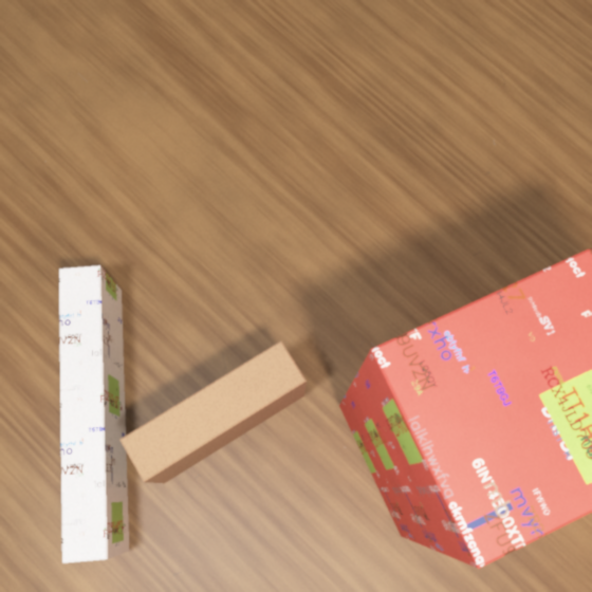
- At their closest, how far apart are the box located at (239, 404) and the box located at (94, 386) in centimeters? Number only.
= 1.0
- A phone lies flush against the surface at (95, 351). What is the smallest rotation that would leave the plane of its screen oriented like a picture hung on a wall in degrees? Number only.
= 88
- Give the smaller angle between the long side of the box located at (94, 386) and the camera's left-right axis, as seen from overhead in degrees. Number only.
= 85
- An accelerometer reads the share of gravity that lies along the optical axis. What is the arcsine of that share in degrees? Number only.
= 76
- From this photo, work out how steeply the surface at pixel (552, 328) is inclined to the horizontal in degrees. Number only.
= 0
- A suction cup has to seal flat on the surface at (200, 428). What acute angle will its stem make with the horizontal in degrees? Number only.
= 90
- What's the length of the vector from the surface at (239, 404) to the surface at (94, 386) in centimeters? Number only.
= 7.5
